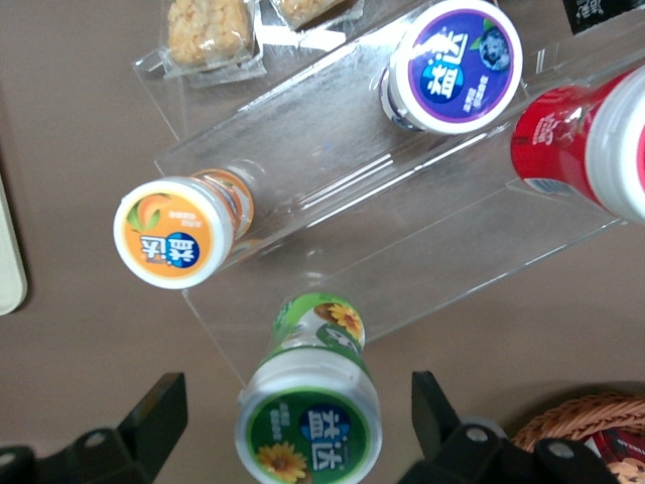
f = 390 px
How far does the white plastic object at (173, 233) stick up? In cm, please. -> I'd say 17.2 centimetres.
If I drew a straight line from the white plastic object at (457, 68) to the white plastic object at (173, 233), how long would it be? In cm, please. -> I get 14.8 centimetres.
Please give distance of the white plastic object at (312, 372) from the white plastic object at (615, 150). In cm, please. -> Somewhere around 11.9 centimetres.
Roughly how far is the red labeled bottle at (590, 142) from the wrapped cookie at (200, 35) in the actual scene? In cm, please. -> My estimate is 25.0 centimetres.
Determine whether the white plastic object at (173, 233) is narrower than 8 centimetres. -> yes
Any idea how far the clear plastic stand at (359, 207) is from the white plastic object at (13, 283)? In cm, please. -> Close to 34.3 centimetres.
